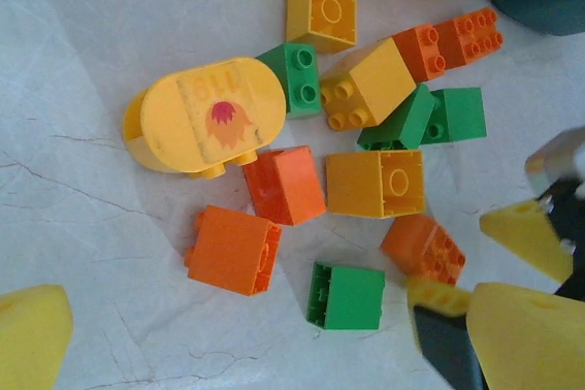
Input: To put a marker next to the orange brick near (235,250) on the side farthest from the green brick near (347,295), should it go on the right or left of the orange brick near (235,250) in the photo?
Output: left
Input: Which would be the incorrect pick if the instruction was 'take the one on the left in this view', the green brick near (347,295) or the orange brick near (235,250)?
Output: the green brick
